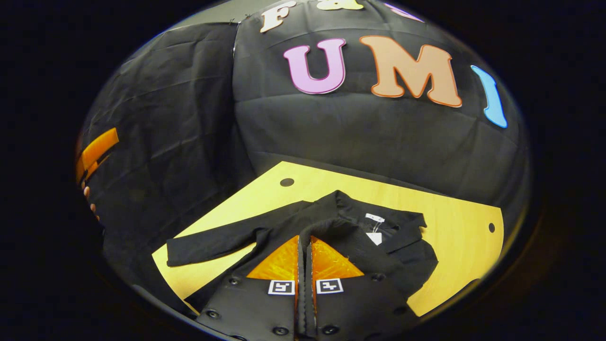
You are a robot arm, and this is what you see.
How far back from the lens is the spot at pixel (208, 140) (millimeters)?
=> 754 mm
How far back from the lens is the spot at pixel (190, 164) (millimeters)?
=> 700 mm
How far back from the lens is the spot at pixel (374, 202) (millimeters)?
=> 421 mm
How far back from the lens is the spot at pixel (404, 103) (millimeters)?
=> 371 mm
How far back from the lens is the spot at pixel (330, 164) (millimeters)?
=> 698 mm
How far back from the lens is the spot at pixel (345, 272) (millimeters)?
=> 81 mm
